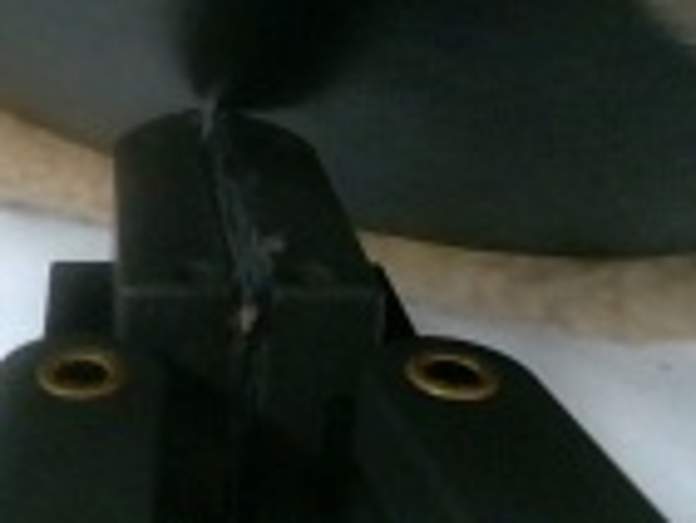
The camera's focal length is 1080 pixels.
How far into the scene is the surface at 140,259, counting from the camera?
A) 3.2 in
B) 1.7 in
A
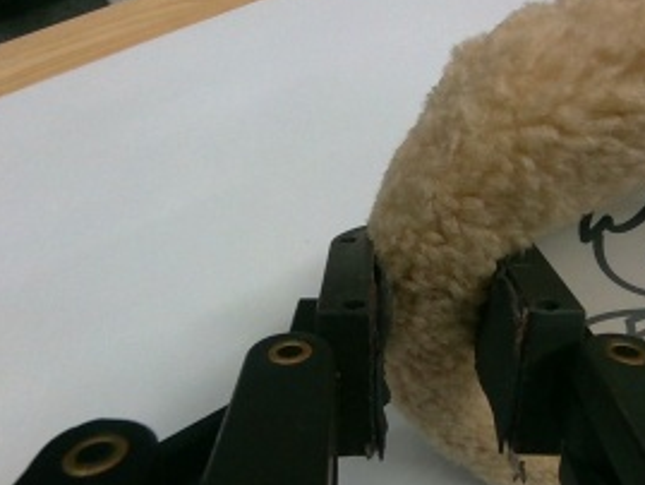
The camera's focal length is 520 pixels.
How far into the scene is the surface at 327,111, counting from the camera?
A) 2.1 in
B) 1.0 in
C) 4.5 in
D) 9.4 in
D
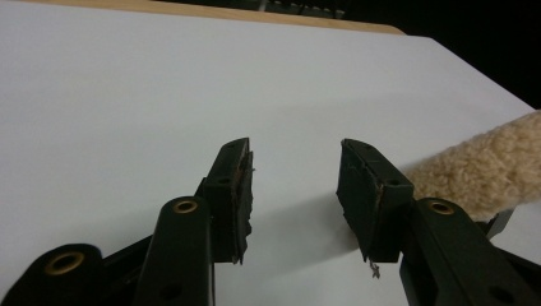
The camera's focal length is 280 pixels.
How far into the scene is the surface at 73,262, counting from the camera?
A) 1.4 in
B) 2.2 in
B
